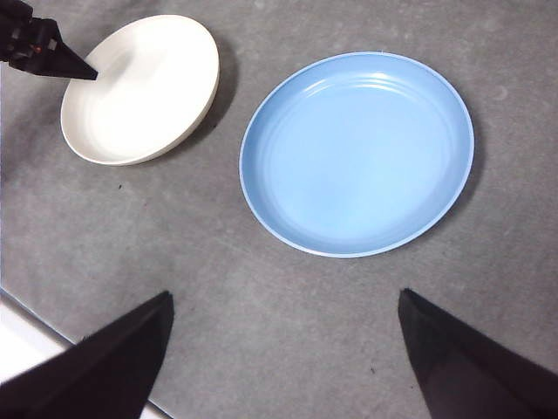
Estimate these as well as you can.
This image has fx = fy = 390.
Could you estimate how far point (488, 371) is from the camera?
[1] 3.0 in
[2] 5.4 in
1
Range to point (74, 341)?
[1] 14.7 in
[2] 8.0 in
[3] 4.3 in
1
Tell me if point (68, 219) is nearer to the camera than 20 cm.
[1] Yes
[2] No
2
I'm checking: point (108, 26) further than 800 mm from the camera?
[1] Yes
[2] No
2
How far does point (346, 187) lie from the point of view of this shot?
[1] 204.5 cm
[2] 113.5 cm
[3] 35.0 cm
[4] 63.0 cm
3
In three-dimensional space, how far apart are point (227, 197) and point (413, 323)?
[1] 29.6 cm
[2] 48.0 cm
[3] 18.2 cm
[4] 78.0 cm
1
